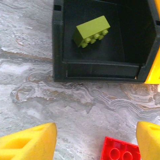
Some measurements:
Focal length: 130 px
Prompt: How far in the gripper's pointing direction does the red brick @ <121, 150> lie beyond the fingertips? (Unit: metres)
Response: 0.034

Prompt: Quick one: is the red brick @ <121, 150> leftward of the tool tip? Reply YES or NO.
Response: NO

